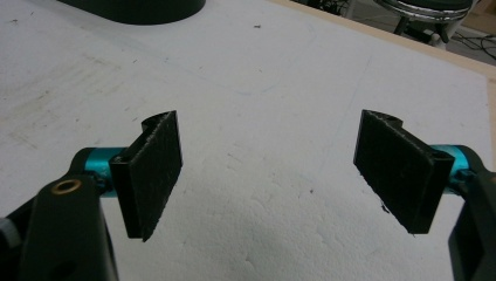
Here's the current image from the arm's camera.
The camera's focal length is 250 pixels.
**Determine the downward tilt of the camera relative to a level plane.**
50 degrees

